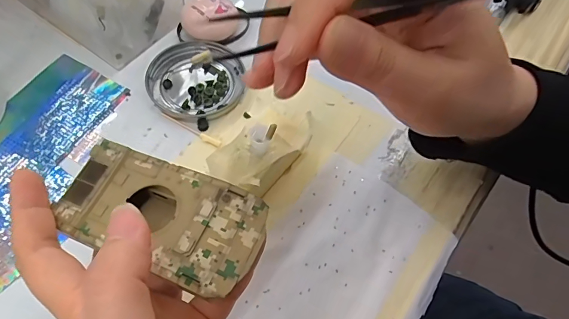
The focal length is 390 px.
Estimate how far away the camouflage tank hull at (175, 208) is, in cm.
18.3
